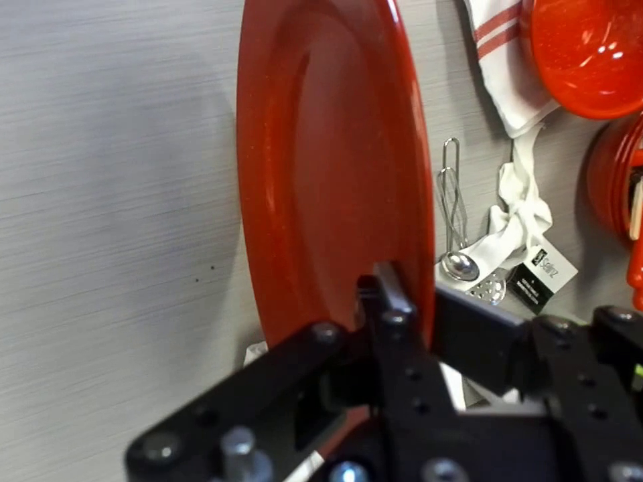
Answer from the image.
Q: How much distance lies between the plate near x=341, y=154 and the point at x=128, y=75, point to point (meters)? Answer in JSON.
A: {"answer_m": 0.191}
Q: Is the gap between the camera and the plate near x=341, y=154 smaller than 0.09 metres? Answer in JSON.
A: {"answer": false}
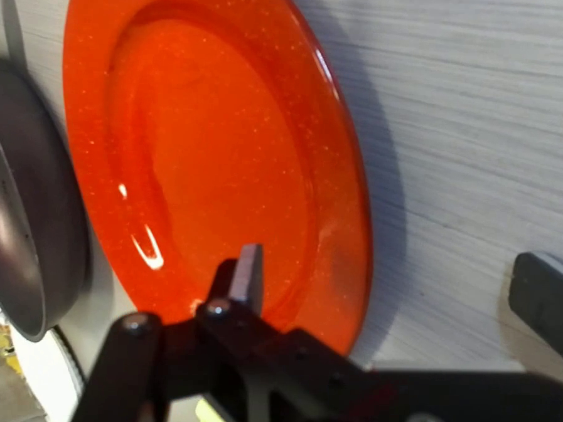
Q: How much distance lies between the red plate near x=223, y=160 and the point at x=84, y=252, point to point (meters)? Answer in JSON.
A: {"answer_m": 0.240}
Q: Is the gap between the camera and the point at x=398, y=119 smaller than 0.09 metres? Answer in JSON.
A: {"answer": false}
